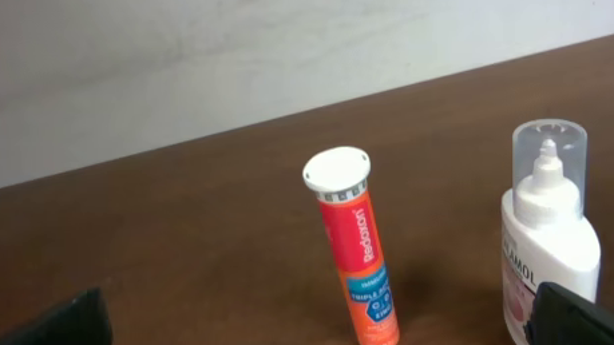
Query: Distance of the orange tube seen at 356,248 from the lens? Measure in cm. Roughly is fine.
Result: 23
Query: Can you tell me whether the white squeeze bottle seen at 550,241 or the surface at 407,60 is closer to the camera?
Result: white squeeze bottle seen at 550,241
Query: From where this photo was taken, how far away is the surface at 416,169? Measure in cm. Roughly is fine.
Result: 44
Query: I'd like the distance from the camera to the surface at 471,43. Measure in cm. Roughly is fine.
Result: 60
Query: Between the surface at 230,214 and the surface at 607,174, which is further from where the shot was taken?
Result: surface at 230,214
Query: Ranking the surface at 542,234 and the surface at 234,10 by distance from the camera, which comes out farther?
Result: surface at 234,10
